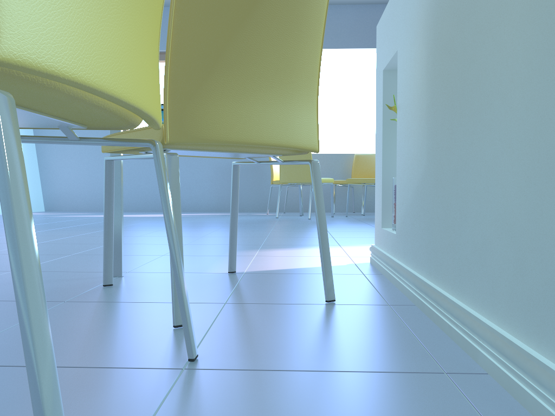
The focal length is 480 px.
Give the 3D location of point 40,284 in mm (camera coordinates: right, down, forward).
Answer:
(-171, 55, 346)

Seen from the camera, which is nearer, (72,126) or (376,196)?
(72,126)

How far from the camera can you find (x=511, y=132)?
1.98 feet

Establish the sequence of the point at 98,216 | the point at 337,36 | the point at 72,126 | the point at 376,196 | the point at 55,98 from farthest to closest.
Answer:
1. the point at 337,36
2. the point at 98,216
3. the point at 376,196
4. the point at 72,126
5. the point at 55,98

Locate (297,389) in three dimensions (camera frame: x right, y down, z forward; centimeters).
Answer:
(2, 22, 59)

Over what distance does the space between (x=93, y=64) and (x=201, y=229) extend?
268 centimetres

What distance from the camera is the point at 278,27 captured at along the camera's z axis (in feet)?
3.16

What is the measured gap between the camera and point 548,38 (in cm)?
51

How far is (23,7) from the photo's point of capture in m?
0.35

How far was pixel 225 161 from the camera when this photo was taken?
5.89 m

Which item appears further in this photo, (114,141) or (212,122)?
(212,122)

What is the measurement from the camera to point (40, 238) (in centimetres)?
252

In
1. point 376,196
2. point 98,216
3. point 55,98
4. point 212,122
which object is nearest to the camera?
point 55,98

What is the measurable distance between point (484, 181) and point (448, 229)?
0.59 feet

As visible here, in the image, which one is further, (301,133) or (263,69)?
(301,133)

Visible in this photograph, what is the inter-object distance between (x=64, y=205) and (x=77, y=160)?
59cm

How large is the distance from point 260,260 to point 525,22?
1.26 meters

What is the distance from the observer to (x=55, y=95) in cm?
45

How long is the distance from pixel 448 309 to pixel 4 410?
65 cm

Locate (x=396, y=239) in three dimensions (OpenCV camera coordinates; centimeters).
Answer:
(32, 8, 129)

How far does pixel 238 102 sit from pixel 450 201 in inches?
17.3

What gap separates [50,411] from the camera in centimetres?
33

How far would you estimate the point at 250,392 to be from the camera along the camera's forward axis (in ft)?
1.89
